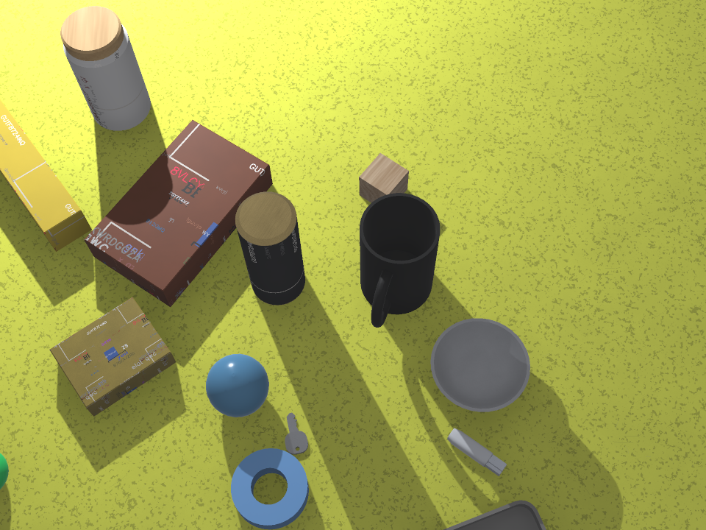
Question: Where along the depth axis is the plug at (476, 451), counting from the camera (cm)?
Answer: 83.0 cm

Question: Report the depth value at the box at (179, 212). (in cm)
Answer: 91.2 cm

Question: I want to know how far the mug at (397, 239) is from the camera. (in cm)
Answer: 90.8 cm

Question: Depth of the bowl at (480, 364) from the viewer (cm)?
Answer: 87.5 cm

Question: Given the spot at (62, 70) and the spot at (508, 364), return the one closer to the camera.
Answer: The spot at (508, 364)

